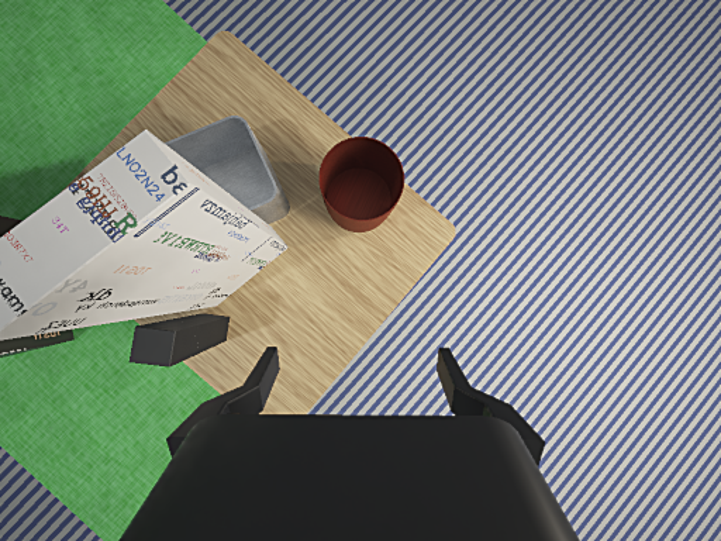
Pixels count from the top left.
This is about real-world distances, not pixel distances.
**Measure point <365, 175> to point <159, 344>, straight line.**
about 31.6 centimeters

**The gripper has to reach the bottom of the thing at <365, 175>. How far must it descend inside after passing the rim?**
about 8.1 centimeters

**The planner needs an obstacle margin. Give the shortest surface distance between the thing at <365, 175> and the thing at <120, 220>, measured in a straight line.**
about 7.1 centimeters

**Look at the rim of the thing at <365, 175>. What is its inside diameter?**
about 9.5 centimeters

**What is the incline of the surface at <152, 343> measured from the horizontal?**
about 0°

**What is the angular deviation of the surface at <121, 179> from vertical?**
about 90°

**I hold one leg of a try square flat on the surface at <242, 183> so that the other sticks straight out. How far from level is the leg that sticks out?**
about 90°

